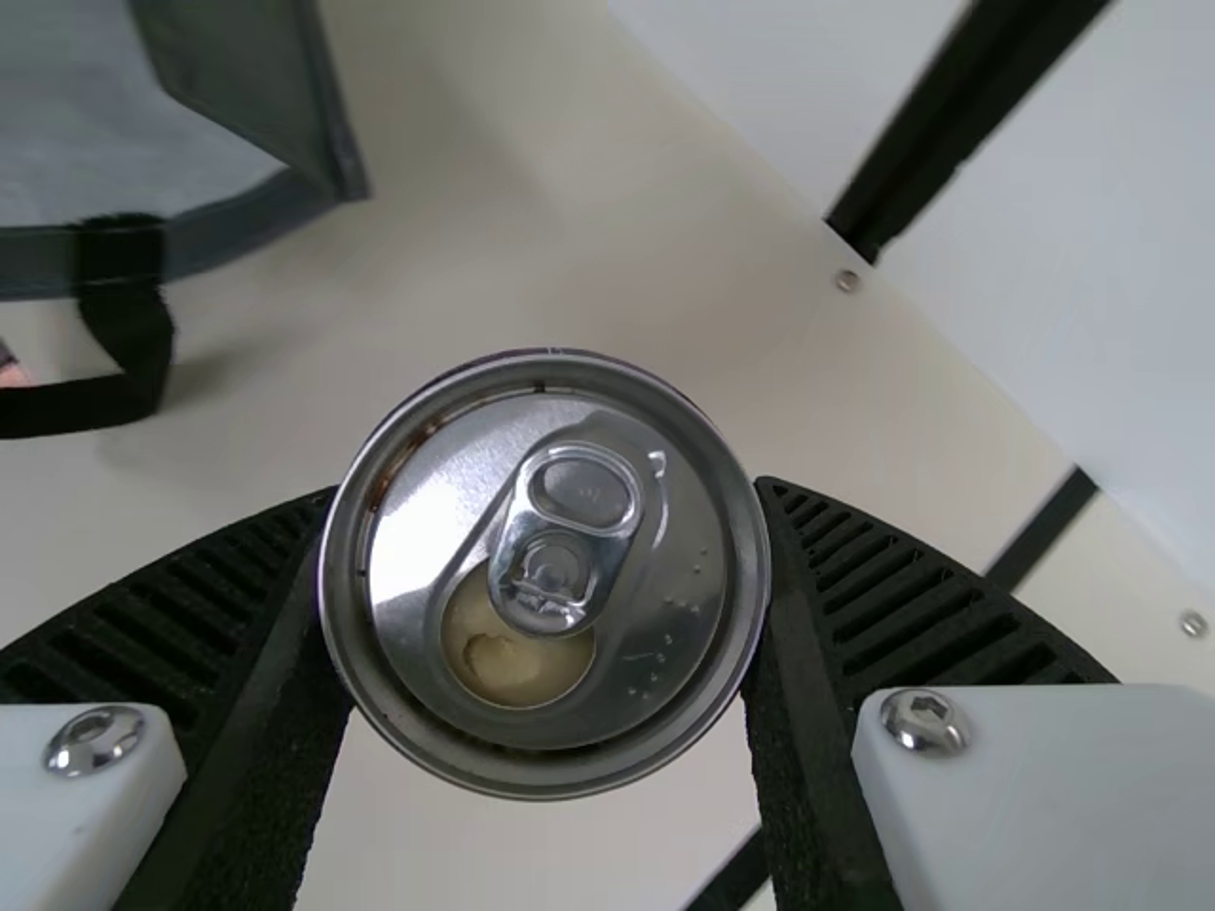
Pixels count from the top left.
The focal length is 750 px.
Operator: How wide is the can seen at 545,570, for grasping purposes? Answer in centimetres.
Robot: 5 centimetres or so.
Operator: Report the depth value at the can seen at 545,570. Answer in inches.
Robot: It's roughly 3 inches from the lens.
